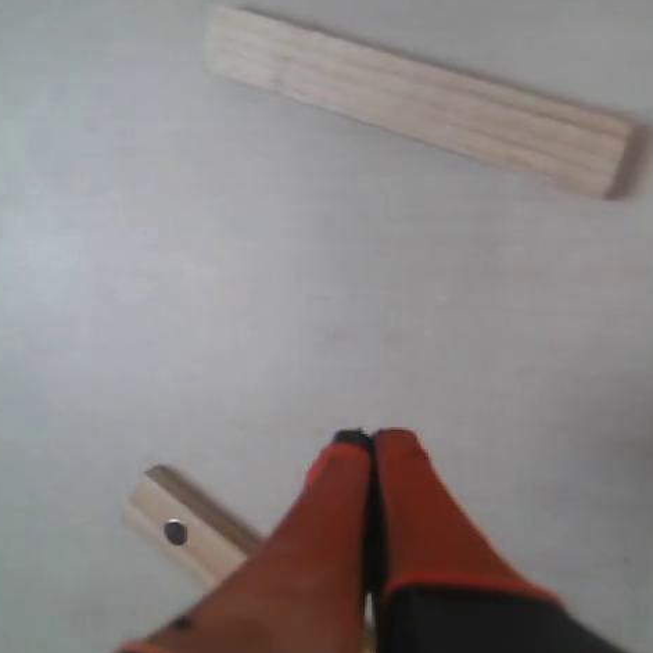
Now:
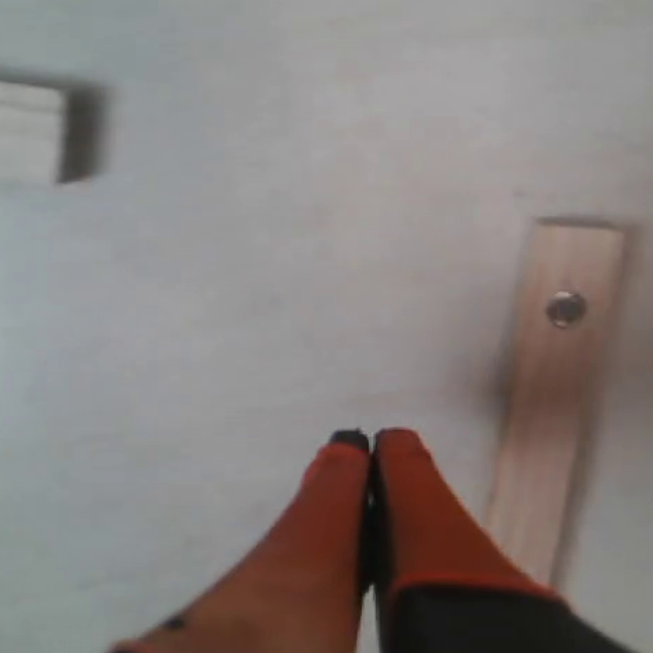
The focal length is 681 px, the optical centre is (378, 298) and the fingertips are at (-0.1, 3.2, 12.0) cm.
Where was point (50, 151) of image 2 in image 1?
[609, 172]
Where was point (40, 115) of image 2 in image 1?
[609, 141]
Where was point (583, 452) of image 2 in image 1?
out of view
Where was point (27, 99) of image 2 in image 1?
[597, 124]
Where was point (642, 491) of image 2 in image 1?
out of view
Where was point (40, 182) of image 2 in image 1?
[592, 195]
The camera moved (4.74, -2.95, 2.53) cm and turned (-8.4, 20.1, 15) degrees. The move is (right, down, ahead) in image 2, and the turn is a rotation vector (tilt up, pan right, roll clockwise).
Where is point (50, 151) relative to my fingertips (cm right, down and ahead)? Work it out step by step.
Same point in image 1: (609, 172)
Lens distortion: small
Corrected for the turn = (609, 172) rotated by (8.4, -20.1, -15) degrees = (315, 48)
Parallax in x = 315 - 50 = 265 px
Pixels from centre = 315 - 378 = -63 px
Depth = (focal length × move right - pixels from centre × move ahead) / parallax = (681 × 4.74 - (-63) × 2.53) / 265 = (3227.94 - (-159.39)) / 265 = 3387.33 / 265 = 12.8 cm
Right of the camera = (x - centre x) × depth / focal length = (50 - 378) × 12.8 / 681 = -6.2 cm
Down from the camera = (y - centre y) × depth / focal length = (151 - 298) × 12.8 / 681 = -2.8 cm
Offset = (right, down, depth) - fingertips = (-6.2, -2.8, 12.8) - (-0.1, 3.2, 12.0) = (-6.1, -6.0, 0.8) cm
Is that point where the fingertips would close? no
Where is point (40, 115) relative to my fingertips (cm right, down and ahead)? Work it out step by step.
Same point in image 1: (609, 141)
Lens distortion: small
Corrected for the turn = (609, 141) rotated by (8.4, -20.1, -15) degrees = (308, 17)
Parallax in x = 308 - 40 = 268 px
Pixels from centre = 308 - 378 = -70 px
Depth = (focal length × move right - pixels from centre × move ahead) / parallax = (681 × 4.74 - (-70) × 2.53) / 268 = (3227.94 - (-177.1)) / 268 = 3405.04 / 268 = 12.7 cm
Right of the camera = (x - centre x) × depth / focal length = (40 - 378) × 12.7 / 681 = -6.3 cm
Down from the camera = (y - centre y) × depth / focal length = (115 - 298) × 12.7 / 681 = -3.4 cm
Offset = (right, down, depth) - fingertips = (-6.3, -3.4, 12.7) - (-0.1, 3.2, 12.0) = (-6.2, -6.6, 0.7) cm
Is that point where the fingertips would close? no
